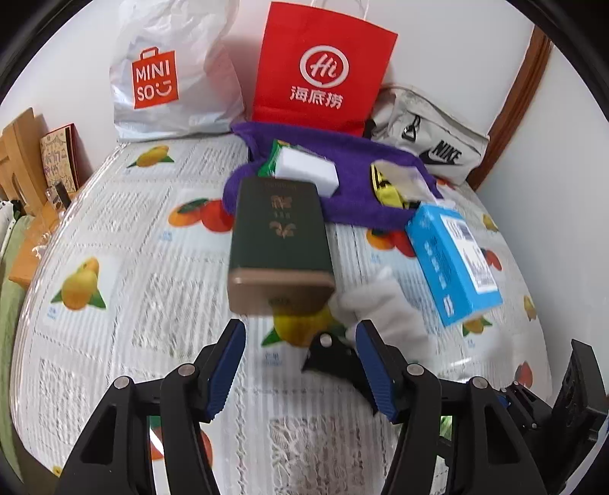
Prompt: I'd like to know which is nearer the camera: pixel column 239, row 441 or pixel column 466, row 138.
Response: Pixel column 239, row 441

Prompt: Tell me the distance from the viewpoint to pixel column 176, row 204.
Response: 254 millimetres

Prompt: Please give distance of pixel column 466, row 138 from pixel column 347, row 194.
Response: 404 millimetres

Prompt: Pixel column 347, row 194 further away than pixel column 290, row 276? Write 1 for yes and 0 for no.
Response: 1

